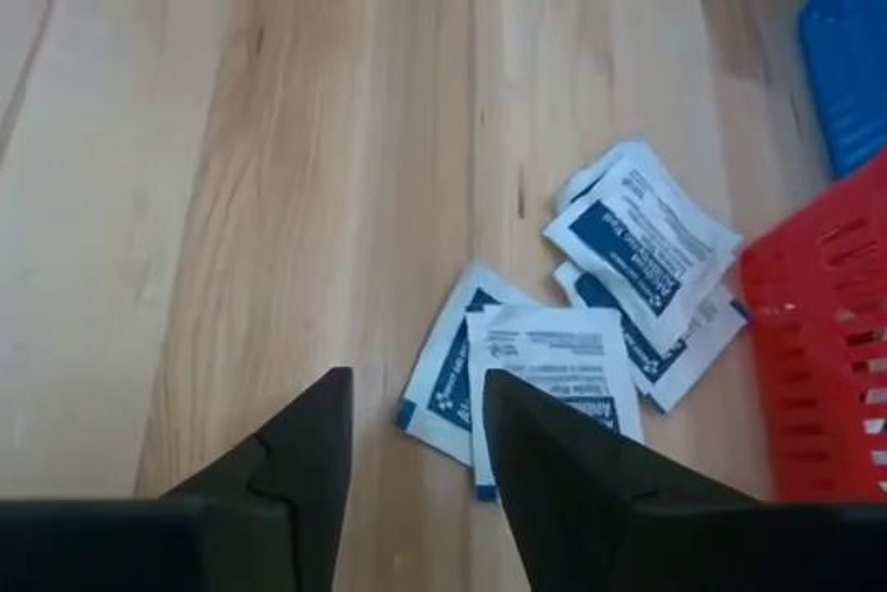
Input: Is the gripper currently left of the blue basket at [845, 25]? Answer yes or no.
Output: yes
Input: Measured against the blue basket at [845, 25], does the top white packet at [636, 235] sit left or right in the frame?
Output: left
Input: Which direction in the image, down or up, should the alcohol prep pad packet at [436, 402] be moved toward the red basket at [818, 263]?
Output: up
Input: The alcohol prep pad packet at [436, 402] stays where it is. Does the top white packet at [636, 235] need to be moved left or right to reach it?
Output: left
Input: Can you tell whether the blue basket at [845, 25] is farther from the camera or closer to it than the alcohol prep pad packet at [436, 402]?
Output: farther
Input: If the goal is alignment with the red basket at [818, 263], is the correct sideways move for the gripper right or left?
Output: right
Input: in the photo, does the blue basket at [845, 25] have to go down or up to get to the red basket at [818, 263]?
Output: down
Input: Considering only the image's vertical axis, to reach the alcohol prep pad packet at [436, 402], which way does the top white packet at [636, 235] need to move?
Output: down
